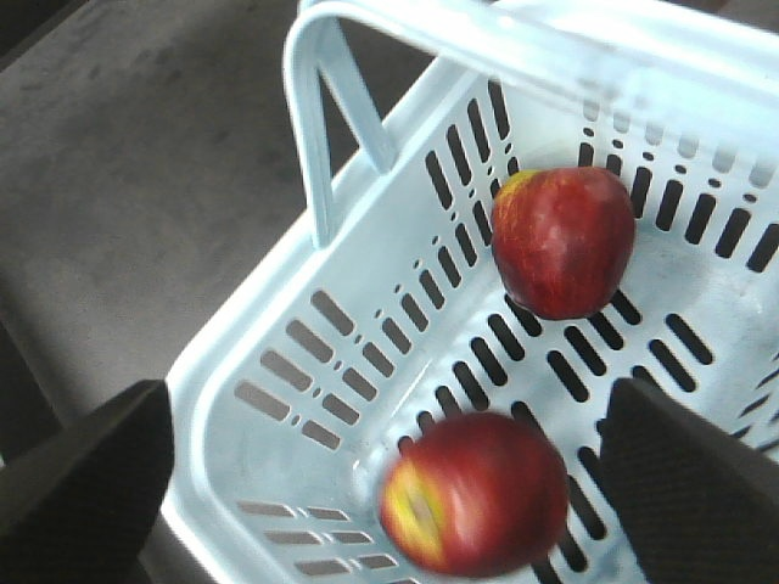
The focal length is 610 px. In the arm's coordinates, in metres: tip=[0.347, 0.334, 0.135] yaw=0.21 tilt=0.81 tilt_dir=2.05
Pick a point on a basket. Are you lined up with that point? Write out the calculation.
Basket: at (230, 365)
Where the gripper would land if it went straight down: (479, 484)
Offset right in the image ≈ -0.095 m
Offset up in the image ≈ 0.043 m
Image right, in the arm's axes = (cos(yaw), sin(yaw)) = (cos(0.21), sin(0.21)) = (0.978, 0.208)
Image up, in the arm's axes = (-sin(yaw), cos(yaw)) = (-0.208, 0.978)
Move = offset right * image right + offset up * image up = -0.095 * (0.978, 0.208) + 0.043 * (-0.208, 0.978) = (-0.102, 0.022) m
Target = tip + move = (0.347, 0.334) + (-0.102, 0.022) = (0.245, 0.356) m
Distance to move = sqrt((-0.102)^2 + 0.022^2) = 0.104 m
Lined up (within 0.02 m)? 0.104 >= 0.02, so no
